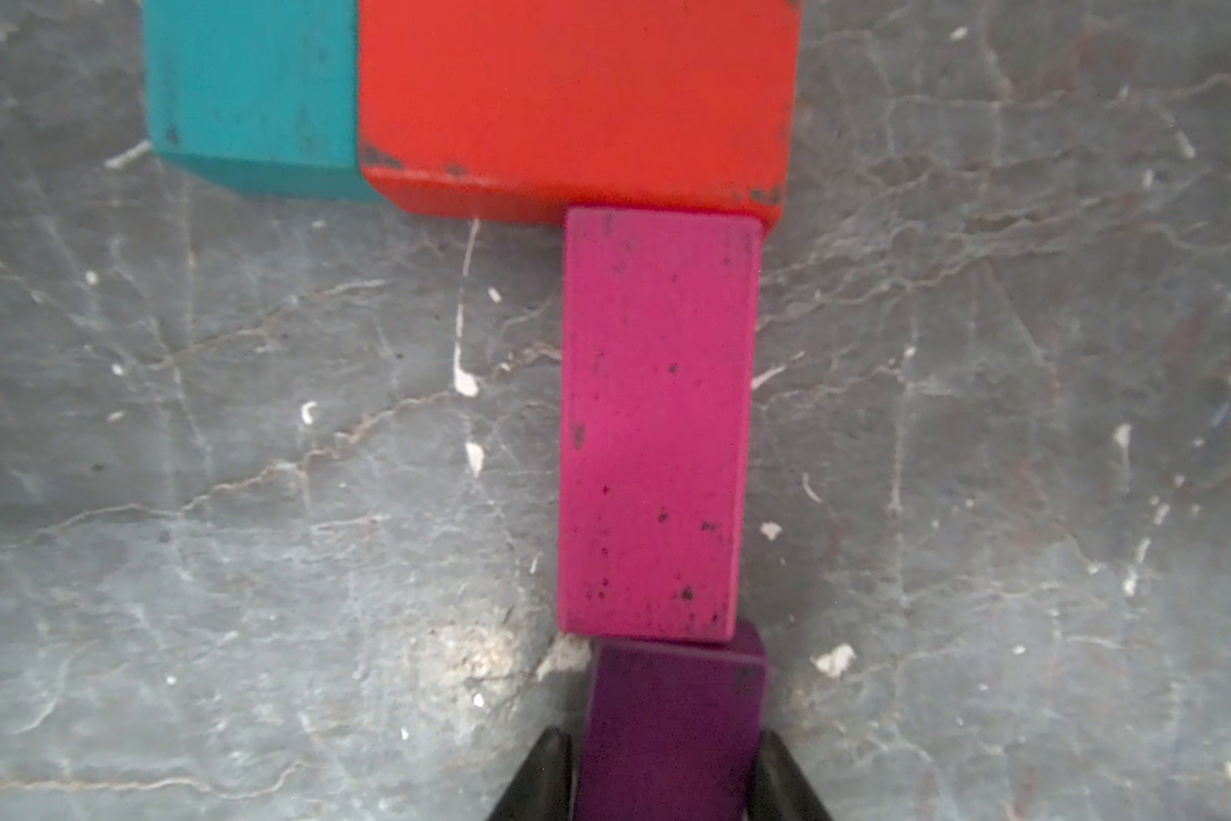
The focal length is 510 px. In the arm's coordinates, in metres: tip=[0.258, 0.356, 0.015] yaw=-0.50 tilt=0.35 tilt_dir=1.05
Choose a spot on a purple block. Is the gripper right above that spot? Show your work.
Purple block: pixel (666, 777)
Spot straight below the gripper: (669, 751)
Offset right in the image ≈ -0.001 m
Offset up in the image ≈ 0.004 m
Image right, in the arm's axes = (cos(yaw), sin(yaw)) = (cos(-0.50), sin(-0.50)) = (0.878, -0.479)
Image up, in the arm's axes = (-sin(yaw), cos(yaw)) = (0.479, 0.878)
Move = offset right × image right + offset up × image up = -0.001 × (0.878, -0.479) + 0.004 × (0.479, 0.878) = (0.001, 0.004) m
Goal = tip + move = (0.258, 0.356) + (0.001, 0.004) = (0.259, 0.360) m
Distance to move = √(0.001² + 0.004²) = 0.004 m
Lined up (within 0.02 m)? 0.004 < 0.02, so yes
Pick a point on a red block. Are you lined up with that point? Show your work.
Red block: pixel (579, 104)
Spot straight below the gripper: (669, 751)
Offset right in the image ≈ -0.013 m
Offset up in the image ≈ 0.097 m
Image right, in the arm's axes = (cos(yaw), sin(yaw)) = (cos(-0.50), sin(-0.50)) = (0.878, -0.479)
Image up, in the arm's axes = (-sin(yaw), cos(yaw)) = (0.479, 0.878)
Move = offset right × image right + offset up × image up = -0.013 × (0.878, -0.479) + 0.097 × (0.479, 0.878) = (0.035, 0.091) m
Goal = tip + move = (0.258, 0.356) + (0.035, 0.091) = (0.293, 0.447) m
Distance to move = √(0.035² + 0.091²) = 0.097 m
Lined up (within 0.02 m)? 0.097 ≥ 0.02, so no
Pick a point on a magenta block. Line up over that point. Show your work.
Magenta block: pixel (657, 420)
Spot straight below the gripper: (669, 751)
Offset right in the image ≈ -0.003 m
Offset up in the image ≈ 0.057 m
Image right, in the arm's axes = (cos(yaw), sin(yaw)) = (cos(-0.50), sin(-0.50)) = (0.878, -0.479)
Image up, in the arm's axes = (-sin(yaw), cos(yaw)) = (0.479, 0.878)
Move = offset right × image right + offset up × image up = -0.003 × (0.878, -0.479) + 0.057 × (0.479, 0.878) = (0.025, 0.051) m
Goal = tip + move = (0.258, 0.356) + (0.025, 0.051) = (0.283, 0.407) m
Distance to move = √(0.025² + 0.051²) = 0.057 m
Lined up before the move (within 0.02 m)? 0.057 ≥ 0.02, so no
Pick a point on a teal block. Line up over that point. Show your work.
Teal block: pixel (252, 86)
Spot straight below the gripper: (669, 751)
Offset right in the image ≈ -0.056 m
Offset up in the image ≈ 0.099 m
Image right, in the arm's axes = (cos(yaw), sin(yaw)) = (cos(-0.50), sin(-0.50)) = (0.878, -0.479)
Image up, in the arm's axes = (-sin(yaw), cos(yaw)) = (0.479, 0.878)
Move = offset right × image right + offset up × image up = -0.056 × (0.878, -0.479) + 0.099 × (0.479, 0.878) = (-0.002, 0.114) m
Goal = tip + move = (0.258, 0.356) + (-0.002, 0.114) = (0.256, 0.470) m
Distance to move = √((-0.002)² + 0.114²) = 0.114 m
Lined up before the move (within 0.02 m)? 0.114 ≥ 0.02, so no
